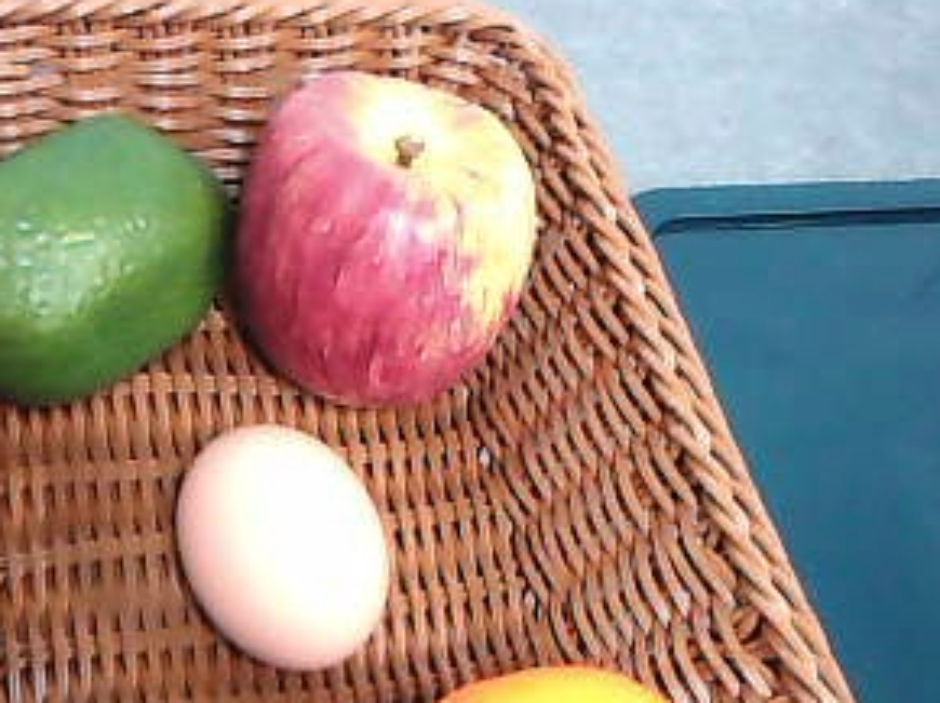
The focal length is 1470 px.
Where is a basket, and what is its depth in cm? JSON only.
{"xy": [21, 672], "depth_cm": 32.2}
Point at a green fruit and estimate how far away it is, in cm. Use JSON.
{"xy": [72, 260], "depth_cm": 31.8}
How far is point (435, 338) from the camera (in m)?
0.340
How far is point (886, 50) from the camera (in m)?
0.531
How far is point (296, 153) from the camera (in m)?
0.328
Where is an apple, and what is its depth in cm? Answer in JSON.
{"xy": [387, 195], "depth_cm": 32.3}
